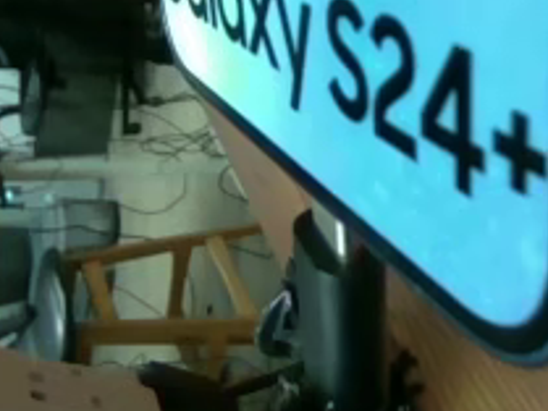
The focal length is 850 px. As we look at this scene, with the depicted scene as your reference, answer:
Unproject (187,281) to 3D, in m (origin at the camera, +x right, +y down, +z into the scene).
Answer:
(-0.230, 0.204, 2.428)

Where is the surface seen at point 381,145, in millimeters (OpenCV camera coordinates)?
(8, -4, 60)

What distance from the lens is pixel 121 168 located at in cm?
359.0

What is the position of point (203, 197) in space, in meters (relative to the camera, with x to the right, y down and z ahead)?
(-0.247, -0.035, 3.166)

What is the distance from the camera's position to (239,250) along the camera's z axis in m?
2.375

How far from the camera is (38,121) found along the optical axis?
3.434 meters

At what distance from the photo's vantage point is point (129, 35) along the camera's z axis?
133.68 inches

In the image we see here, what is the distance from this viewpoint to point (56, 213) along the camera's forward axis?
11.638 feet

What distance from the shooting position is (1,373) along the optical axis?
36.8 cm

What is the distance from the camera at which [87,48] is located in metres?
3.358

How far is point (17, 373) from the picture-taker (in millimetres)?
373

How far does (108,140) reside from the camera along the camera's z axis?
3.600 meters
